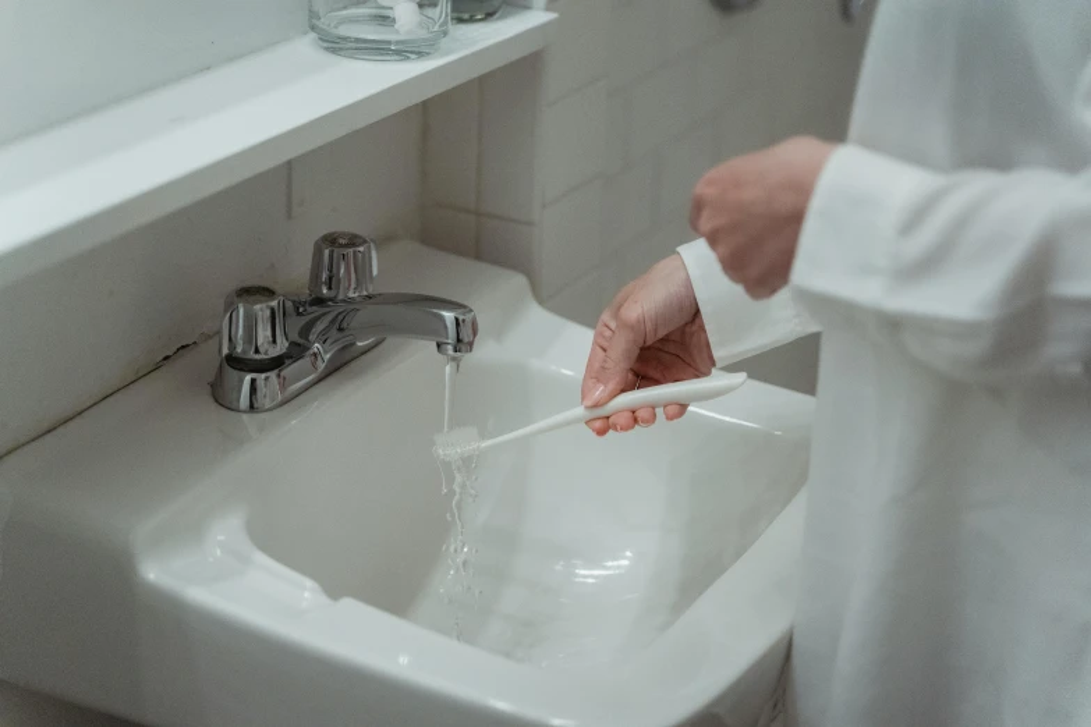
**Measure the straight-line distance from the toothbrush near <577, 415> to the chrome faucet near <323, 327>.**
Approx. 15.7 cm

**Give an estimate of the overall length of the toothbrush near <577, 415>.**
Approx. 16.5 cm

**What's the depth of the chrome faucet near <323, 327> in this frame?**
Approx. 112.9 cm

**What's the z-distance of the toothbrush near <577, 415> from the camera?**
Approx. 107.0 cm

